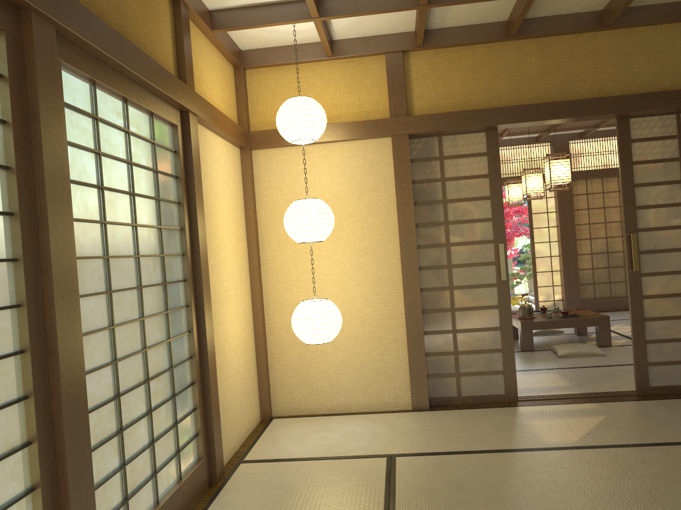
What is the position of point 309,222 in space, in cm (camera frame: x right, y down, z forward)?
(-21, -22, 401)

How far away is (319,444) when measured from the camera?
407 cm

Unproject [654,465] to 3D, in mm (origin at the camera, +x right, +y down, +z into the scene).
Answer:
(1743, 1170, 3278)

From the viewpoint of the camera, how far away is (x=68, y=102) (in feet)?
7.61

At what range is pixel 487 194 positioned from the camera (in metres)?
4.85

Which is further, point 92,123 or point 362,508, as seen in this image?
point 362,508

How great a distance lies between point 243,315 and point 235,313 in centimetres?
22

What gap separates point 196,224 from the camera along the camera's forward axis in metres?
3.51

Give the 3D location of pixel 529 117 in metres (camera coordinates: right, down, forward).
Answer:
(1.48, -1.08, 4.62)

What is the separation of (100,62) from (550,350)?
228 inches

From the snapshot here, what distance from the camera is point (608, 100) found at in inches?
179

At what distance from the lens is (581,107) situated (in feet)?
15.0

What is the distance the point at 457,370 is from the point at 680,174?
7.79ft

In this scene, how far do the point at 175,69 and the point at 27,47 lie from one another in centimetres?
153

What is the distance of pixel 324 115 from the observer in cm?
413

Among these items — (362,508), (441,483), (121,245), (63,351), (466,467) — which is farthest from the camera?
(466,467)

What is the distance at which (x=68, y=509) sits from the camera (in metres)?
2.01

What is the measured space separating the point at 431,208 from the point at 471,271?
61 cm

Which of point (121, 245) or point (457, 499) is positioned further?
point (457, 499)

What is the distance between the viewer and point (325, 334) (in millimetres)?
4048

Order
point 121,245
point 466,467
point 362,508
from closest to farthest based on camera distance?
point 121,245, point 362,508, point 466,467

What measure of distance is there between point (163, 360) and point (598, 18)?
13.3ft

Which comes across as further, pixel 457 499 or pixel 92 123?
pixel 457 499
